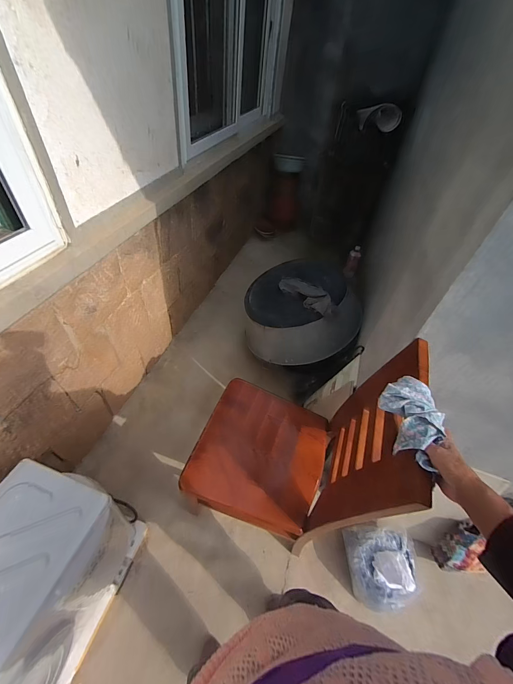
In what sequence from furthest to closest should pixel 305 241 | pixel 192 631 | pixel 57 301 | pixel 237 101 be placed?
pixel 305 241, pixel 237 101, pixel 192 631, pixel 57 301

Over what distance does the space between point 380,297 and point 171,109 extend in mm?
1130

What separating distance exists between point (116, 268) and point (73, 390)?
0.497 m

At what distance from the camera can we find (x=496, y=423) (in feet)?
2.722

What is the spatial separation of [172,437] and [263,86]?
2.430 m

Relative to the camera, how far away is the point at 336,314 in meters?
1.330

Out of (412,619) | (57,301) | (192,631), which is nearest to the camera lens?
(57,301)

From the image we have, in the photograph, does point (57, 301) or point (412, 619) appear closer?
point (57, 301)

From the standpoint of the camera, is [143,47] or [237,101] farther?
[237,101]

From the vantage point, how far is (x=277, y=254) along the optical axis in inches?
95.74

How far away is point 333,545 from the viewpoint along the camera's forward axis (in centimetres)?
121.0

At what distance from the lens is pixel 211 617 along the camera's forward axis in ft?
3.287

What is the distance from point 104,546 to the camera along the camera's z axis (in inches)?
30.48

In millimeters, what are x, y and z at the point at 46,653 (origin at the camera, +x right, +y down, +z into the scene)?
(-506, 751, 702)

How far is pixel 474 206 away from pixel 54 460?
4.968 feet

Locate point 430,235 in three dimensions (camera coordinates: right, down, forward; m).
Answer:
(0.502, -0.308, 0.841)

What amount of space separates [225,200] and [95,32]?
3.783 feet

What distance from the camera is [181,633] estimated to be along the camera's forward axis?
0.994 metres

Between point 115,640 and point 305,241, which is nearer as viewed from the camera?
point 115,640

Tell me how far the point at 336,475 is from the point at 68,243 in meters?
1.032

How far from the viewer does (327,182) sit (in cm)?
230.8

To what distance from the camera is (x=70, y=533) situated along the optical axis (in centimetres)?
68.1

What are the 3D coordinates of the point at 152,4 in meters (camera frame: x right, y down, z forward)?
(-0.325, -1.052, 0.907)
